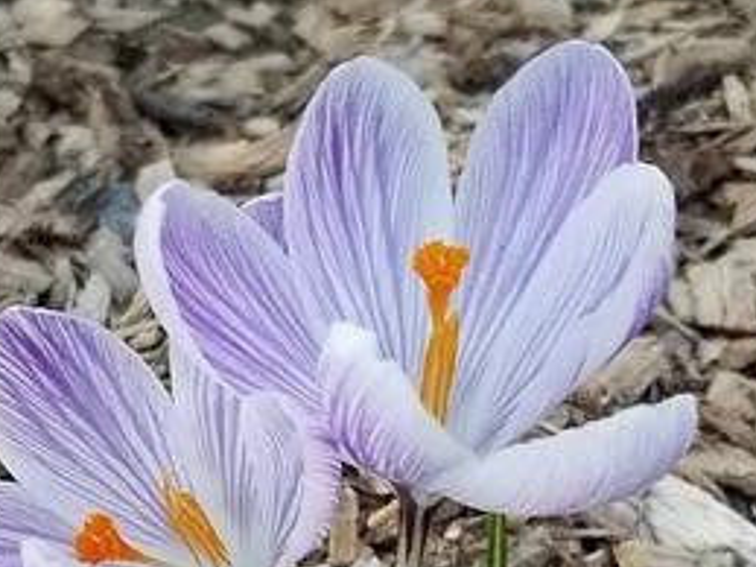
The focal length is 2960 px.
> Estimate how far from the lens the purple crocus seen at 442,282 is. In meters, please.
0.371 m
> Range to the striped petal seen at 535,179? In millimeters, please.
388 mm
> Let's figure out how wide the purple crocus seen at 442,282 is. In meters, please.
0.067 m
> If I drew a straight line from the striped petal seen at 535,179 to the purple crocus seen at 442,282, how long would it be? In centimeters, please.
2.6 cm
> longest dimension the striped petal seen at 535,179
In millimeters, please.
46 mm
